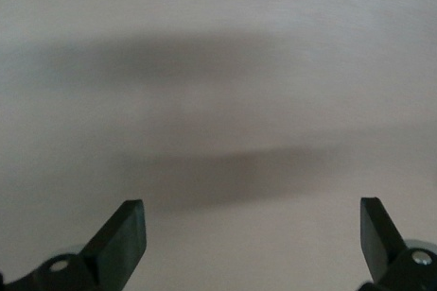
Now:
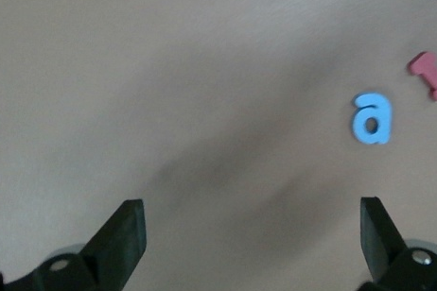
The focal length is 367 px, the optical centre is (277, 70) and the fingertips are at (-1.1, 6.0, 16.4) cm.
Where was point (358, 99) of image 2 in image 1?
out of view
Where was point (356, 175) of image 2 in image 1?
[427, 210]
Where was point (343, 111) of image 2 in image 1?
out of view
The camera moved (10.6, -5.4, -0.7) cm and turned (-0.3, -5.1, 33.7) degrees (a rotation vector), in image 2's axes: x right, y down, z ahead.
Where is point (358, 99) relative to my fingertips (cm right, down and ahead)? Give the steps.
Same point in image 1: out of view, so can't triangulate
Depth ≈ 23.5 cm
Right of the camera = (x - centre x) * depth / focal length = (358 - 277) * 23.5 / 367 = 5.2 cm
Down from the camera = (y - centre y) * depth / focal length = (99 - 70) * 23.5 / 367 = 1.9 cm
From the fingertips = (right, down, depth) - fingertips = (5.2, 1.9, 23.5) - (-1.1, 6.0, 16.4) = (6.3, -4.1, 7.1) cm
Would closing now pinch that exact spot? no
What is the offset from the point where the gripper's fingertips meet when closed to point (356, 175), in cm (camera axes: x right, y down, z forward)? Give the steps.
Same point in image 1: (427, 210)
Lens distortion: small
Corrected for the turn = (427, 210) rotated by (0.3, 5.1, -33.7) degrees = (520, 93)
Shift in x = 520 - 356 = 164 px
Pixels from centre = 520 - 277 = 243 px
Depth = (focal length * move right - pixels from centre * move ahead) / shift = (367 * 10.6 - 243 * (-0.7)) / 164 = (3890.2 - (-170.1)) / 164 = 4060.3 / 164 = 24.8 cm
Right of the camera = (x - centre x) * depth / focal length = (356 - 277) * 24.8 / 367 = 5.3 cm
Down from the camera = (y - centre y) * depth / focal length = (175 - 70) * 24.8 / 367 = 7.1 cm
From the fingertips = (right, down, depth) - fingertips = (5.3, 7.1, 24.8) - (-1.1, 6.0, 16.4) = (6.4, 1.1, 8.4) cm
Would closing now pinch that exact spot? no
